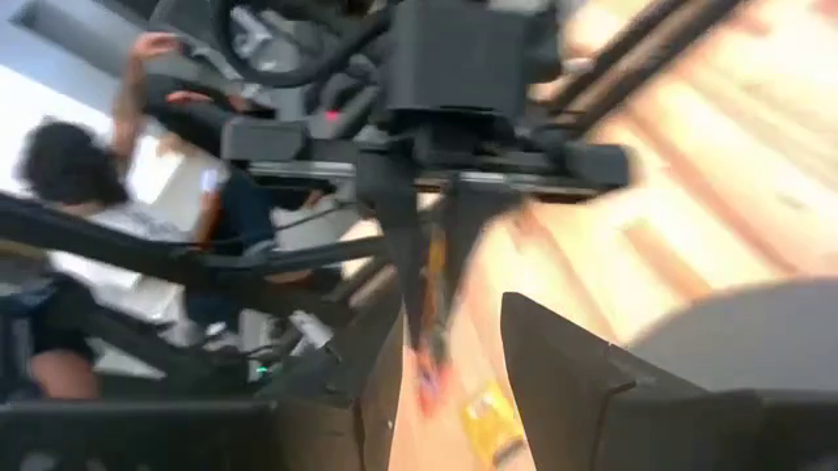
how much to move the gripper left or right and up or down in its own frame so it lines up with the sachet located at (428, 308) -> Move 0.2 in to the left and 1.4 in down.
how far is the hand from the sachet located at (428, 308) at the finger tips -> I'd put it at 2.9 in.
